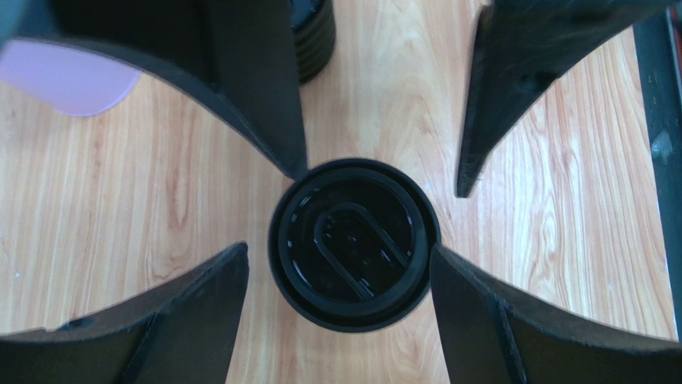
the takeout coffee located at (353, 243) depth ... 18.1 cm
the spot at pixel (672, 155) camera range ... 28.5 cm
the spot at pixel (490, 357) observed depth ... 8.6 cm
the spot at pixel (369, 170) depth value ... 19.0 cm
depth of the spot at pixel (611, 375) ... 4.9 cm
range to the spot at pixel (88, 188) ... 32.5 cm
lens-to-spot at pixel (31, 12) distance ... 7.1 cm
